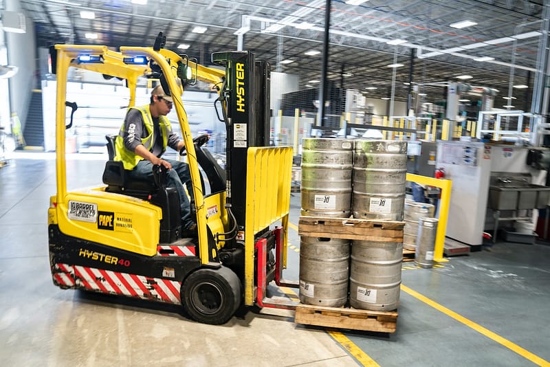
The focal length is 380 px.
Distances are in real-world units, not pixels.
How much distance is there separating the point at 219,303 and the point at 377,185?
1835mm

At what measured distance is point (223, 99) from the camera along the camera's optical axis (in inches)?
146

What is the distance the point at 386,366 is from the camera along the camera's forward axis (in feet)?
9.99

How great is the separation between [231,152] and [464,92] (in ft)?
23.5

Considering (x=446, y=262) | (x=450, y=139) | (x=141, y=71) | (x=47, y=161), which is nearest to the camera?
(x=141, y=71)

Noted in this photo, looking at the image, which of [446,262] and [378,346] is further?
[446,262]

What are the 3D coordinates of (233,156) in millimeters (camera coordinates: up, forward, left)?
(269, 3770, 412)

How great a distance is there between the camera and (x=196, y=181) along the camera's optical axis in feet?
11.3

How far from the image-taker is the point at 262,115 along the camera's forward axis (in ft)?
12.8

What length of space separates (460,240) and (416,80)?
26.9m

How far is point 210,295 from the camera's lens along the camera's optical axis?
359 centimetres

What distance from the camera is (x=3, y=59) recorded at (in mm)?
13961

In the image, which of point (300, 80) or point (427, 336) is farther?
point (300, 80)

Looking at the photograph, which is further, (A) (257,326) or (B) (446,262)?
(B) (446,262)

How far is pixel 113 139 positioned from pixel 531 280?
5784 mm

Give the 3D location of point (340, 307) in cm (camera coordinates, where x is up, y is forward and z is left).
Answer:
(-117, 359, -62)

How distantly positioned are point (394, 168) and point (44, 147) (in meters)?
23.4

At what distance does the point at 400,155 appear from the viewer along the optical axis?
3479 mm

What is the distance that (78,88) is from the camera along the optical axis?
20562 mm

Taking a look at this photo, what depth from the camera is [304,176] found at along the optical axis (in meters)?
3.64

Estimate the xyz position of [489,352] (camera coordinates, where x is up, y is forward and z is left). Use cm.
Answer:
(-150, 337, -190)

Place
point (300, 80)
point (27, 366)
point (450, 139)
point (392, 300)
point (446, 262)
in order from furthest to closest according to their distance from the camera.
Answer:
point (300, 80) > point (450, 139) > point (446, 262) > point (392, 300) > point (27, 366)

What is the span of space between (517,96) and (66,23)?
115ft
